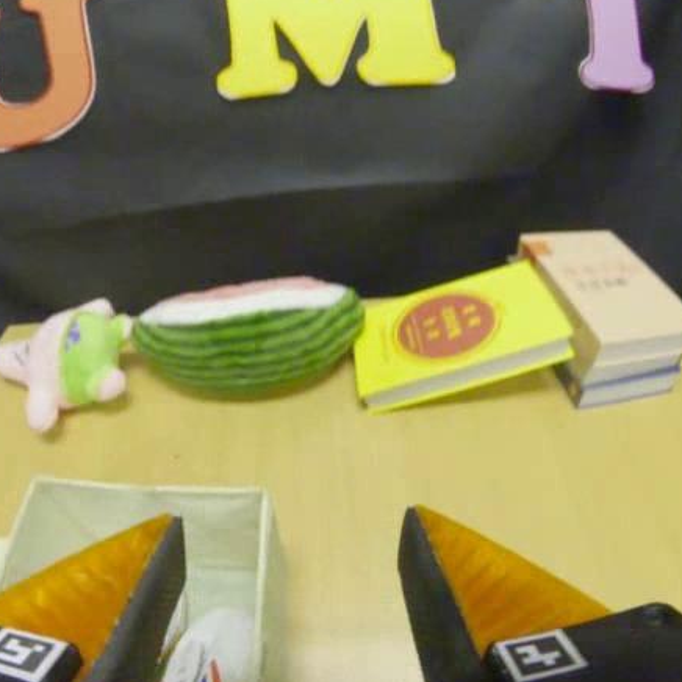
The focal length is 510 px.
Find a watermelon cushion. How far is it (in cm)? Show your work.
Position in the image: (249, 335)
Edge pixels: (142, 359), (363, 320)
Span in the image = sqrt((363 - 142)^2 + (359 - 320)^2) = 224 px
True span: about 27.3 cm
Depth = focal length * true span / span in the image = 510 * 27.3 / 224 = 62.2 cm
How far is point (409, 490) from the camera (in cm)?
46.2
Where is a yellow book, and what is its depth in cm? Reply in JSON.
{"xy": [460, 335], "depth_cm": 58.6}
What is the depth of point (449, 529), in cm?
12.9
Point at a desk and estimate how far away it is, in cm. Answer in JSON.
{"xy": [609, 488], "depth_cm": 41.5}
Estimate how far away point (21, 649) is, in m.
0.061
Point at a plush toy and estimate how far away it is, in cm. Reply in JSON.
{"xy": [69, 358], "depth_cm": 54.1}
